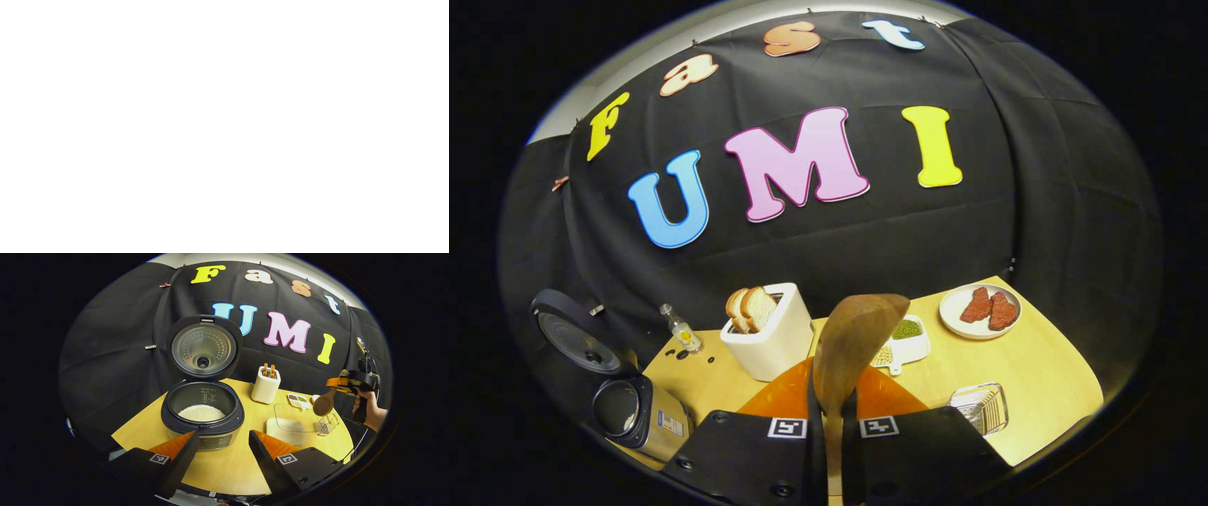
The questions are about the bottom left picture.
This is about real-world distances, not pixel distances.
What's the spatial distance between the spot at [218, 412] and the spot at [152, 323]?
963mm

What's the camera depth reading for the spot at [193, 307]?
690mm

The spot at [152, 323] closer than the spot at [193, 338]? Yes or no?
no

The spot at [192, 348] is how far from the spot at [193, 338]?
41mm

